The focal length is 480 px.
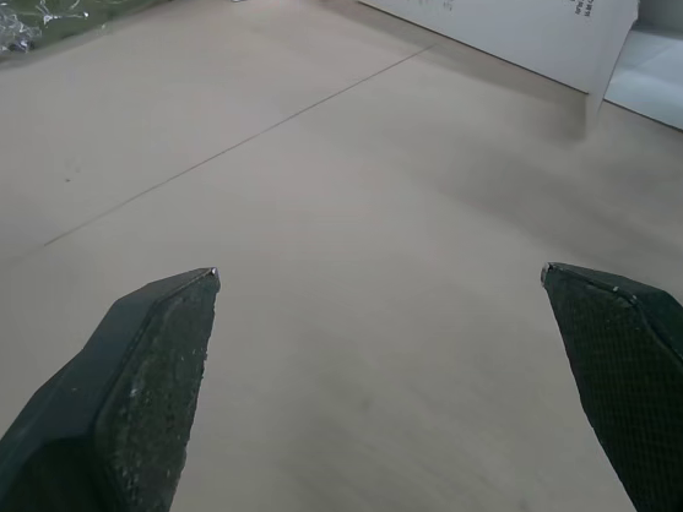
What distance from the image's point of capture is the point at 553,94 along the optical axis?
12.35 inches

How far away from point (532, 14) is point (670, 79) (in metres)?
0.109

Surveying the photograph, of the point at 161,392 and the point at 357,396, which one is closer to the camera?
the point at 161,392

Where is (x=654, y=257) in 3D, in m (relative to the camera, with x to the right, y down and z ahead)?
(0.134, 0.001, 0.200)

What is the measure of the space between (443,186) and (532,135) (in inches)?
3.12

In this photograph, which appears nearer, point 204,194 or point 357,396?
point 357,396

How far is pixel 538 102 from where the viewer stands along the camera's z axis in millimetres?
305

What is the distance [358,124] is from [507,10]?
151 millimetres

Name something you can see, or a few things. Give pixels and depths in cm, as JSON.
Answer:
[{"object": "box", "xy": [507, 14], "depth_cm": 33.4}]

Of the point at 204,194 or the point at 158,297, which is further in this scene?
the point at 204,194

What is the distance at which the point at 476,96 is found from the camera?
31.2 cm

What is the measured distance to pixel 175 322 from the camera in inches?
3.10

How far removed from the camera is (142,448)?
0.065 metres

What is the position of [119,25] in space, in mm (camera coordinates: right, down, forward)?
(-191, -199, 417)

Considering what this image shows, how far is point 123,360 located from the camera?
0.208 feet

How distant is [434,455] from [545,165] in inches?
6.80

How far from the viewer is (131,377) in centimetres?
6.3

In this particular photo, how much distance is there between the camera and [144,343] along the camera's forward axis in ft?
0.222
